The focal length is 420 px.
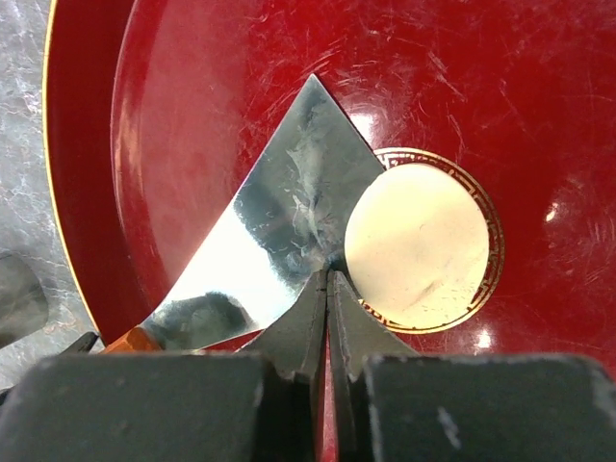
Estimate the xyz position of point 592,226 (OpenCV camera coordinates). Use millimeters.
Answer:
(86, -1, 119)

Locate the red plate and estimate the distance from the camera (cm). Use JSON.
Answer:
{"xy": [600, 144], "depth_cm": 11.3}

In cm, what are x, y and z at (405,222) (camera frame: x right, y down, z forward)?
(3.3, -0.3, 13.9)

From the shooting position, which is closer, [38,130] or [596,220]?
[596,220]

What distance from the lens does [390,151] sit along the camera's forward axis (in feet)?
0.460

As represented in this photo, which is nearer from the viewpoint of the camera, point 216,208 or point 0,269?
point 216,208

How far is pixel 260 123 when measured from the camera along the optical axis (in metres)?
0.159

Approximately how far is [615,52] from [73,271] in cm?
22.3

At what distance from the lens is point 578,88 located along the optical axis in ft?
0.365

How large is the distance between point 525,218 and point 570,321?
3.8 centimetres

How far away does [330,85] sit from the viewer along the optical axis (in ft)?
0.469

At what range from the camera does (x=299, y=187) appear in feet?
0.511

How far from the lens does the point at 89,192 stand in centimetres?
19.6

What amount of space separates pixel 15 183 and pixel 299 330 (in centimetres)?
22.7

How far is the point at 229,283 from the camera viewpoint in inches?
6.89

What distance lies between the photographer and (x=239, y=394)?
0.033 meters

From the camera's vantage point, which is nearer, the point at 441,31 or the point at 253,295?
the point at 441,31

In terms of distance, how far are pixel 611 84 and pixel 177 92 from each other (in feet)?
0.491
